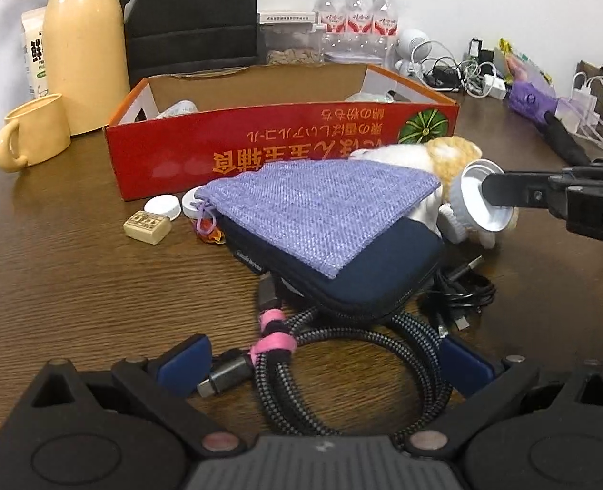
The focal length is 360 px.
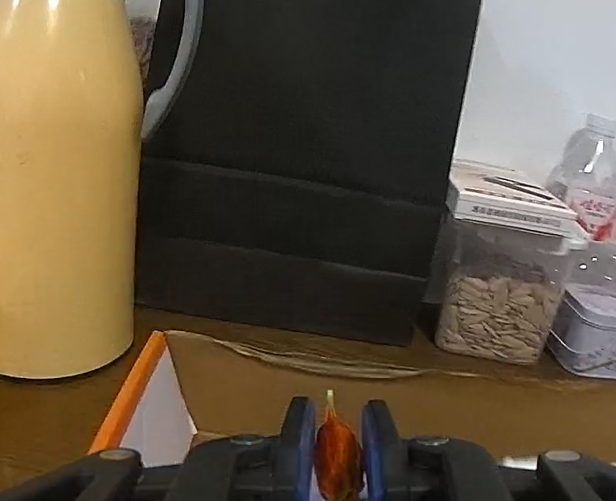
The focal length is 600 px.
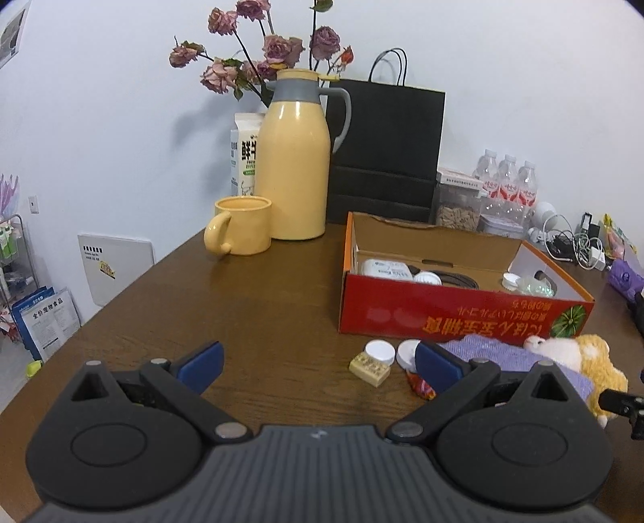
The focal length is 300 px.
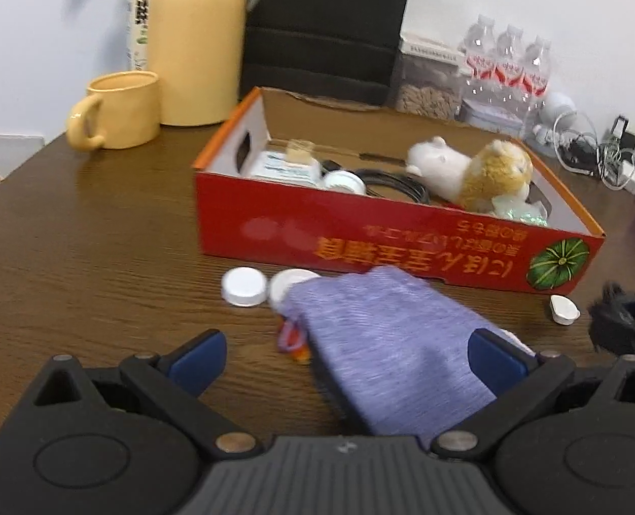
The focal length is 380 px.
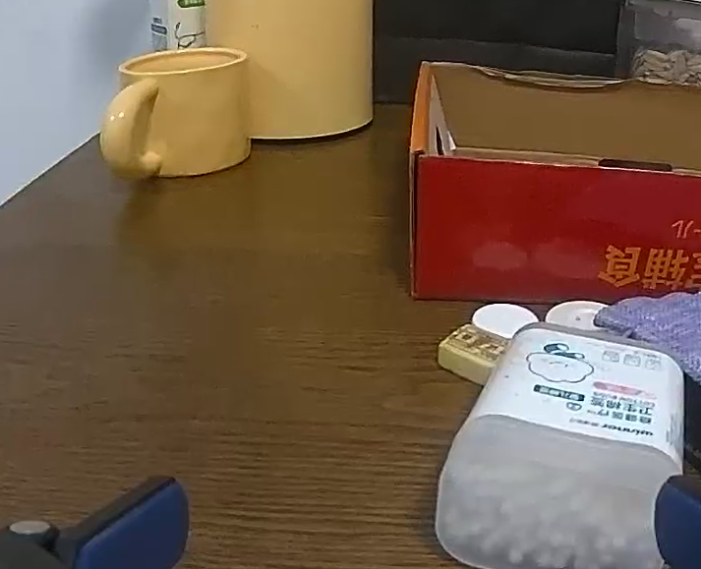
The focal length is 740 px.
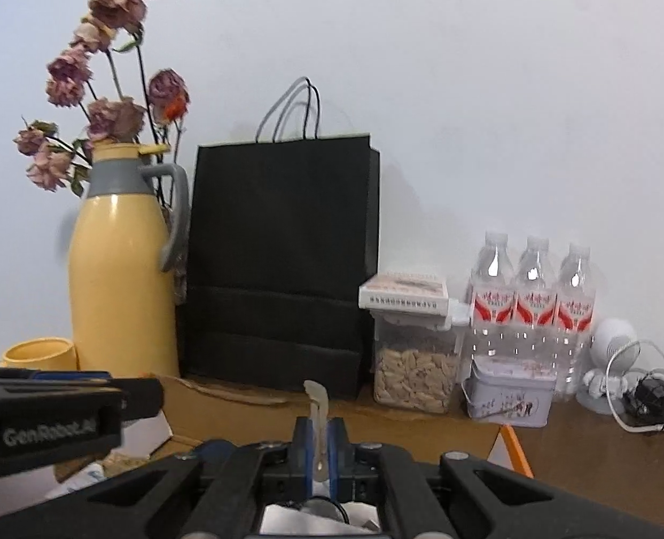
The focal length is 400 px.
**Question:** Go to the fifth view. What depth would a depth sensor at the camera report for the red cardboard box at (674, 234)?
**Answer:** 12.0 in

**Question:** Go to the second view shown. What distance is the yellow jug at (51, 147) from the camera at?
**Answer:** 12.9 in

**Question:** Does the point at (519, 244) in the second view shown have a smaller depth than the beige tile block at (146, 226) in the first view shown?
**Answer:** no

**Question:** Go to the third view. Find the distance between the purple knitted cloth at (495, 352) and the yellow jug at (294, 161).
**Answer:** 16.2 in

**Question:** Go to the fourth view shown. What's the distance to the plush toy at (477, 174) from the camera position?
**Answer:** 12.8 in

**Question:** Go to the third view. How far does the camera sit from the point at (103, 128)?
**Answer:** 28.8 in

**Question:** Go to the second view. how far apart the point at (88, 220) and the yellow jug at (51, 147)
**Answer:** 2.1 in

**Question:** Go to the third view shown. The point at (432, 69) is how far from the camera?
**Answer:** 22.9 in

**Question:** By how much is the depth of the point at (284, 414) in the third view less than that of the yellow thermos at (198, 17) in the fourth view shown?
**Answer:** 6.7 in

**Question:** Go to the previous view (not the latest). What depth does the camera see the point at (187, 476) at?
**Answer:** 9.4 in

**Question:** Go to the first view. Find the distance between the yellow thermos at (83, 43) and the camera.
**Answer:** 14.7 in

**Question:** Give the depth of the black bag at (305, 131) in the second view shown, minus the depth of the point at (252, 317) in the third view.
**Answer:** 5.5 in

